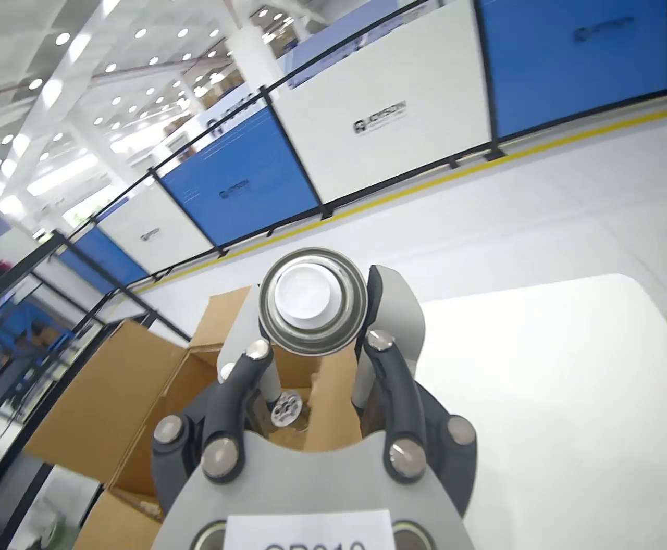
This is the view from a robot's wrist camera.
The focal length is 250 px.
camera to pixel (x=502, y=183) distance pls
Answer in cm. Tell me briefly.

From where the picture was taken, pixel (x=502, y=183) is about 165.5 cm away.

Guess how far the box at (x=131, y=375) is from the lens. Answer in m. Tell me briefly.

The z-distance from the camera to the box at (x=131, y=375) is 0.397 m.

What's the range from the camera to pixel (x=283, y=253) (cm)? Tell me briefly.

The camera sees pixel (x=283, y=253) at a depth of 239.6 cm.

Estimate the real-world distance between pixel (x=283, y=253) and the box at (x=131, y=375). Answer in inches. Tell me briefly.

The distance separating pixel (x=283, y=253) and the box at (x=131, y=375) is roughly 79.9 in.

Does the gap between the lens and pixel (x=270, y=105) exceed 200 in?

No.

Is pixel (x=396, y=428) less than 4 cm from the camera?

No.

